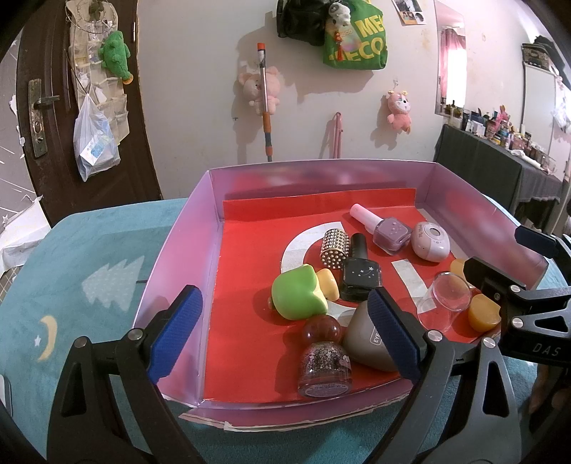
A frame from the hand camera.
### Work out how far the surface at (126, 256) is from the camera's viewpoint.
21.7 centimeters.

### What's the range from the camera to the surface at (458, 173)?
Somewhere near 100.9 centimeters.

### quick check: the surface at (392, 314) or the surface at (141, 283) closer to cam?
That's the surface at (392, 314).

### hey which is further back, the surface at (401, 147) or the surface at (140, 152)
The surface at (401, 147), it's more distant.

